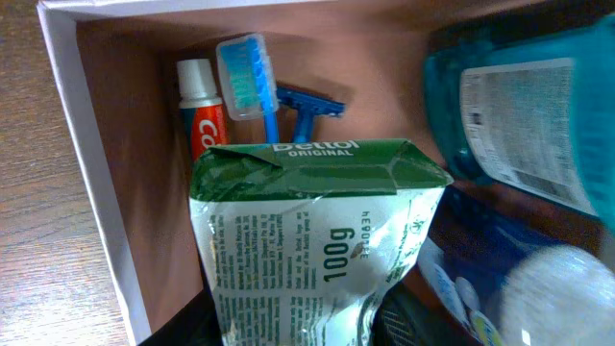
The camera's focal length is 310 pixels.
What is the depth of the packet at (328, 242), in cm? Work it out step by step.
Real size ≈ 4.7 cm
Edges: (198, 246), (423, 240)
Apparent size = √((423 - 198)² + (246 - 240)²) = 225 px
Distance = focal length × real size / apparent size = 310 × 4.7 / 225 = 6.5 cm
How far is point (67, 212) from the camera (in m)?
0.18
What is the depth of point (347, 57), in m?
0.18
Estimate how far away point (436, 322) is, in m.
0.06
